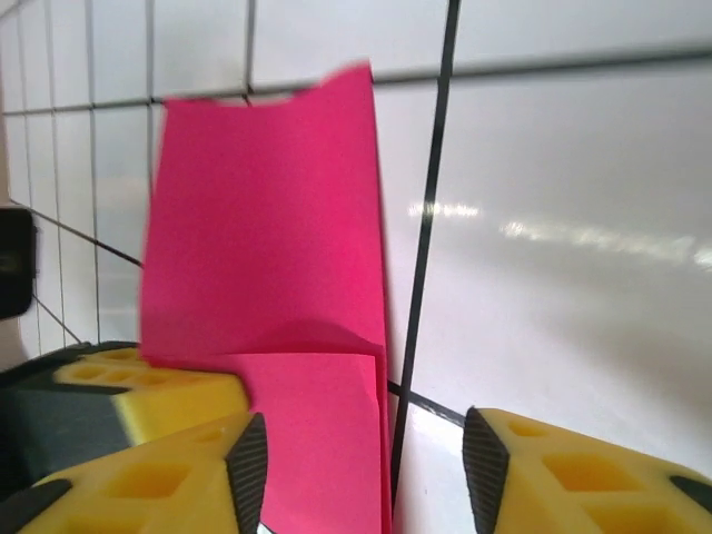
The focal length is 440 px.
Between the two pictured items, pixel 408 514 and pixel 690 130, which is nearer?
pixel 690 130

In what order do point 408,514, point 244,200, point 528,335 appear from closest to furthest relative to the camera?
point 528,335 → point 408,514 → point 244,200

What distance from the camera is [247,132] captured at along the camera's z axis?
0.605ft

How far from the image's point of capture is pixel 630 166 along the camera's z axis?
0.10 m

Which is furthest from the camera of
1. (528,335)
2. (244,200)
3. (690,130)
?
(244,200)

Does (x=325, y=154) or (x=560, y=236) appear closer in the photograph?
(x=560, y=236)

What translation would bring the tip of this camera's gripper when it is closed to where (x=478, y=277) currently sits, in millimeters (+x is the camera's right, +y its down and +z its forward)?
(33, -33, 32)

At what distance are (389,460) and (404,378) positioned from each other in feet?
0.10

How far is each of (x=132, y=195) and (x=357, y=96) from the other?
0.655 feet

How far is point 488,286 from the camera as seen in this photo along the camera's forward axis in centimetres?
12.3

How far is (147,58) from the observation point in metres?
0.25

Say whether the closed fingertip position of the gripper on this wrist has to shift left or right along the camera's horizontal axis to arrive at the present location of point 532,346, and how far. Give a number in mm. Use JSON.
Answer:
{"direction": "right", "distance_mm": 45}

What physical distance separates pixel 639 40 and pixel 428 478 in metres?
0.13

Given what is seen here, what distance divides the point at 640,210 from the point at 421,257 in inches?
2.36

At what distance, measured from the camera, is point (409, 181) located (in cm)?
13.8

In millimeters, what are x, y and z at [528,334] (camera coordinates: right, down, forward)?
(46, 17, 117)

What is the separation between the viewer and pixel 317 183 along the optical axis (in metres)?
0.16

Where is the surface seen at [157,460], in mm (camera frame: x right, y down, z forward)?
(-32, 31, 71)

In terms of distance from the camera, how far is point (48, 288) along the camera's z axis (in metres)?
0.45

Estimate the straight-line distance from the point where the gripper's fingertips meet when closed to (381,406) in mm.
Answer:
62

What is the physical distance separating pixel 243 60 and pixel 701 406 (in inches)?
7.79

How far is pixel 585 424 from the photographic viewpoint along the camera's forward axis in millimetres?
109

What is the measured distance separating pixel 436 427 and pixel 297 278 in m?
0.07

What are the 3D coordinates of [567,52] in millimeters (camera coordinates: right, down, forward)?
(51, -52, 104)

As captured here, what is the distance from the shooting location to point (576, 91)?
4.06 inches

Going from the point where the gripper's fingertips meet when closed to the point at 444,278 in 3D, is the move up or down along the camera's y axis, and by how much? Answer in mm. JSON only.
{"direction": "up", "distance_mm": 32}

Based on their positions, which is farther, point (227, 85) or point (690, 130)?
point (227, 85)
